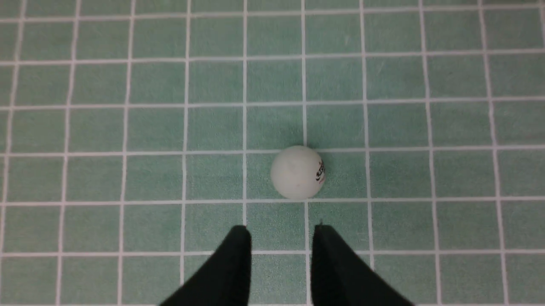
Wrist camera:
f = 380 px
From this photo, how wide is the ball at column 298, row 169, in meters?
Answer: 0.04
